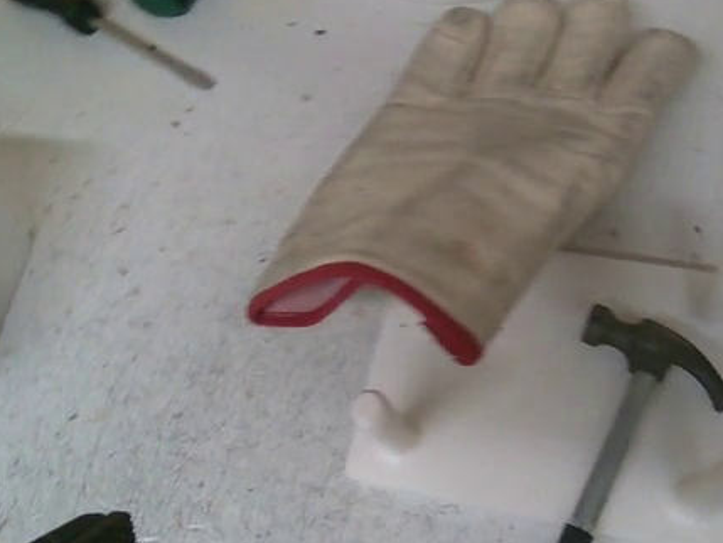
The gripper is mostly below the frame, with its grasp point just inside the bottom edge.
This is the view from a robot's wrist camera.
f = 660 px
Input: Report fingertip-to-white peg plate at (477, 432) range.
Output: Roughly 0.182 m.
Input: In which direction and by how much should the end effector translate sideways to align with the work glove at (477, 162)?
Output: Right 0.017 m.
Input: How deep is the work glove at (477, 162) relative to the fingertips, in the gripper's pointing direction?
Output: Roughly 0.182 m.
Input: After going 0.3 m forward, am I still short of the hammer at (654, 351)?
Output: No.
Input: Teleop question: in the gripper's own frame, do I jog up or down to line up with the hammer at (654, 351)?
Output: Down.
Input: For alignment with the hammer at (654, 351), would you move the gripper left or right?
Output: Right.
